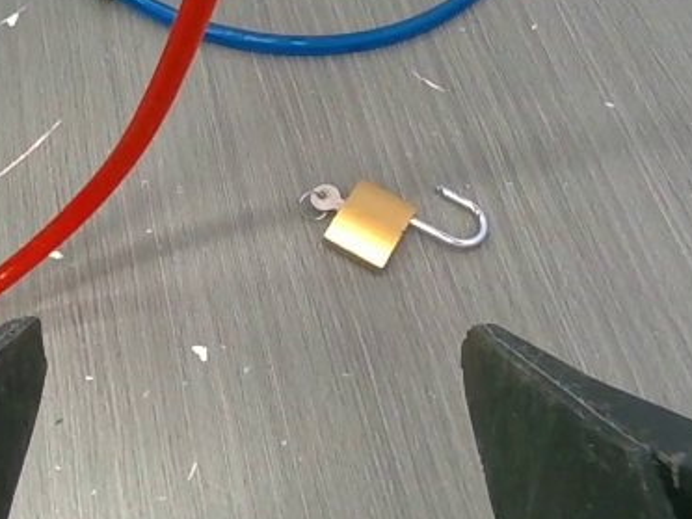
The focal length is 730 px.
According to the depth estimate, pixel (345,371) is 412 mm from the camera.
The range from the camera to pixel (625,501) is 88 mm.
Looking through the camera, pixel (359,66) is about 504 mm away.
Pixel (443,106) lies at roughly 497 mm from the camera.
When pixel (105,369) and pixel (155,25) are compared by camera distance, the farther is pixel (155,25).
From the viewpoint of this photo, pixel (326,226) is 449 mm away.
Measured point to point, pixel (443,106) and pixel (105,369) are 276 mm apart.
